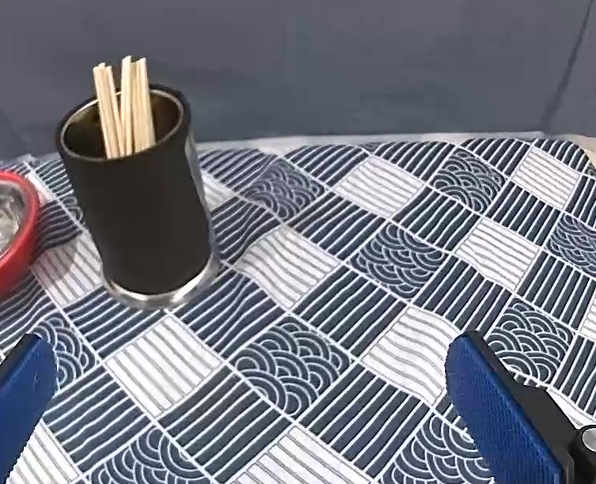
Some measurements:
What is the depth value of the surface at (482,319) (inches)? Approximately 16 inches
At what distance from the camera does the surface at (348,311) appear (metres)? Approximately 0.42 metres
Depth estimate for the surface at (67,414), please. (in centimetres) Approximately 34 centimetres
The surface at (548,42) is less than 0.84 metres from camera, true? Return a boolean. True
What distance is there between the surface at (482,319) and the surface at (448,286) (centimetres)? Approximately 4 centimetres
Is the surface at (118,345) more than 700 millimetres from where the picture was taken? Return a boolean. False
